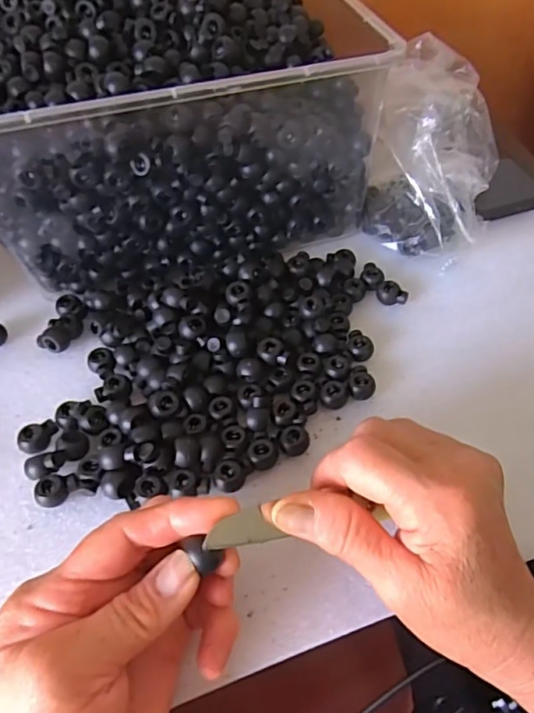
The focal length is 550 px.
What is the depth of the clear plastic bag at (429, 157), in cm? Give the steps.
Opposite edges: (448, 46), (406, 255)
Actual size ~ 16.5 cm
Size in pixels = sqrt((448 - 406)**2 + (255 - 46)**2) = 213 px
Distance from the camera = focal length * actual size / size in pixels = 550 * 16.5 / 213 = 42.6 cm
